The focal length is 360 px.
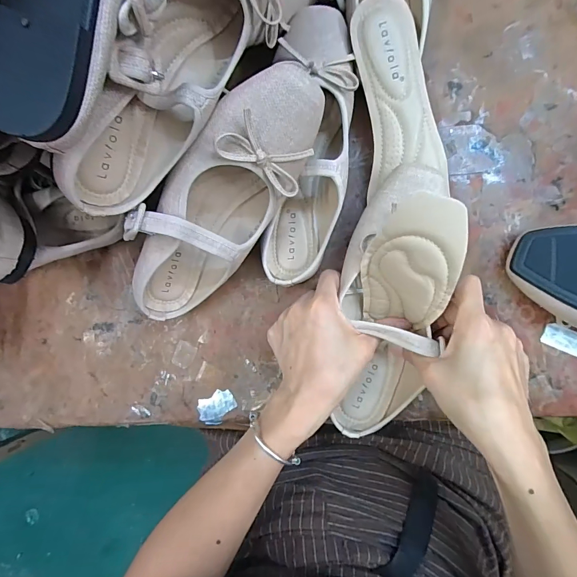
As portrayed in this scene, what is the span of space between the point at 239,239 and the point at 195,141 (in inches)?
3.77

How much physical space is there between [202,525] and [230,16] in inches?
15.14

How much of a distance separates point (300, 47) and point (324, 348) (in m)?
0.252

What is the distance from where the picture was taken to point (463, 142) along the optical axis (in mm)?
332

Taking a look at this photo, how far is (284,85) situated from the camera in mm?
247

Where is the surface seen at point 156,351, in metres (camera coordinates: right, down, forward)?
(-0.142, 0.068, 0.385)

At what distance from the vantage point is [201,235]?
0.931 feet

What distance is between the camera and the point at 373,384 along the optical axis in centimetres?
33.7

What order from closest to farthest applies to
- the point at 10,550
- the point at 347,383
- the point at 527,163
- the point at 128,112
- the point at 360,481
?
the point at 128,112, the point at 347,383, the point at 527,163, the point at 360,481, the point at 10,550

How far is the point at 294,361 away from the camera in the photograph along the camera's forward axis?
303mm

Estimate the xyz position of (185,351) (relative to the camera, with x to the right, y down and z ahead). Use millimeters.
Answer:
(-108, 66, 378)

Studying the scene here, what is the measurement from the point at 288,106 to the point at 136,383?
0.313 meters

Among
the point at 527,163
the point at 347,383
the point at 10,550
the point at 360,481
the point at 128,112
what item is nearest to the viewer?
the point at 128,112

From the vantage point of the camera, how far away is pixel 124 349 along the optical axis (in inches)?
15.23

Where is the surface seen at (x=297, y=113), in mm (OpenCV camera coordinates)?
(6, -126, 258)

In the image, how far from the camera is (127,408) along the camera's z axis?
38.9 centimetres

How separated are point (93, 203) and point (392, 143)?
24.9 centimetres

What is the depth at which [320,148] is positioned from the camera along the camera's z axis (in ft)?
1.119

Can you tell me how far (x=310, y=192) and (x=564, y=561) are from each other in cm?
33.3

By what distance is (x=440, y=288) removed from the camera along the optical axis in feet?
0.907

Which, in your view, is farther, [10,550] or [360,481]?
[10,550]

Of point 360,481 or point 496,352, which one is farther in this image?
point 360,481
